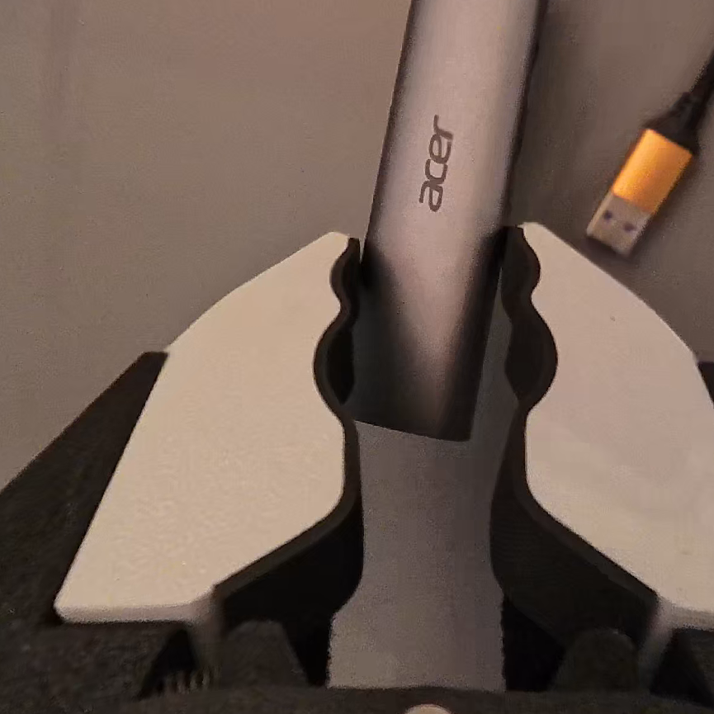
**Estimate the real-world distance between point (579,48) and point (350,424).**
4.9 inches

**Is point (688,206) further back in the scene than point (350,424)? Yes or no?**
Yes

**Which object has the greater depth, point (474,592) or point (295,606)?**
Point (474,592)

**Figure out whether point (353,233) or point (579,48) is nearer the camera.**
Point (579,48)

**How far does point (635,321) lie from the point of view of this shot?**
3.8 inches

